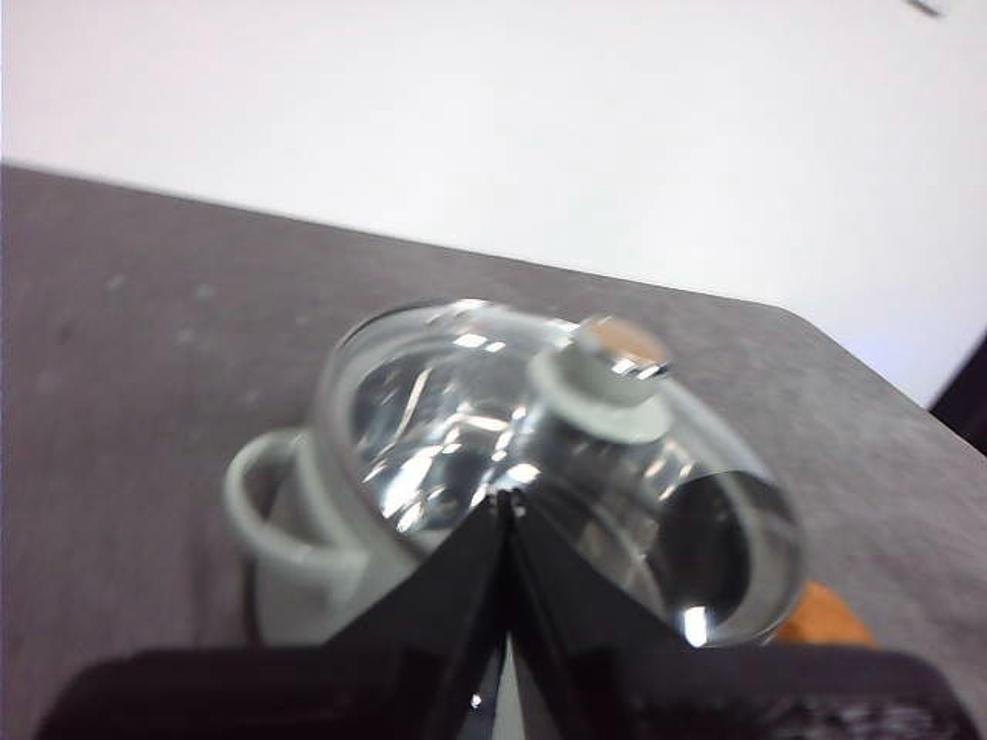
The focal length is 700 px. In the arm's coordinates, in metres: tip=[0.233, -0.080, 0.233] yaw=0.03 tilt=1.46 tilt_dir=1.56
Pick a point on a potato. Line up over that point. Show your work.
Potato: at (824, 617)
Spot straight below the gripper: below the image
Offset right in the image ≈ 0.284 m
Offset up in the image ≈ 0.227 m
Image right, in the arm's axes = (cos(yaw), sin(yaw)) = (cos(0.03), sin(0.03)) = (1.000, 0.030)
Image up, in the arm's axes = (-sin(yaw), cos(yaw)) = (-0.030, 1.000)
Move = offset right × image right + offset up × image up = 0.284 × (1.000, 0.030) + 0.227 × (-0.030, 1.000) = (0.277, 0.236) m
Target = tip + move = (0.233, -0.080) + (0.277, 0.236) = (0.510, 0.156) m
Distance to move = √(0.277² + 0.236²) = 0.364 m
Lined up to begin with (within 0.02 m)? 0.364 ≥ 0.02, so no
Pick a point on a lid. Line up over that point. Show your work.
Lid: at (464, 417)
Spot straight below the gripper: below the image
Offset right in the image ≈ 0.020 m
Offset up in the image ≈ 0.248 m
Image right, in the arm's axes = (cos(yaw), sin(yaw)) = (cos(0.03), sin(0.03)) = (1.000, 0.030)
Image up, in the arm's axes = (-sin(yaw), cos(yaw)) = (-0.030, 1.000)
Move = offset right × image right + offset up × image up = 0.020 × (1.000, 0.030) + 0.248 × (-0.030, 1.000) = (0.013, 0.249) m
Target = tip + move = (0.233, -0.080) + (0.013, 0.249) = (0.246, 0.169) m
Distance to move = √(0.013² + 0.249²) = 0.249 m
Lined up to begin with (within 0.02 m)? 0.249 ≥ 0.02, so no
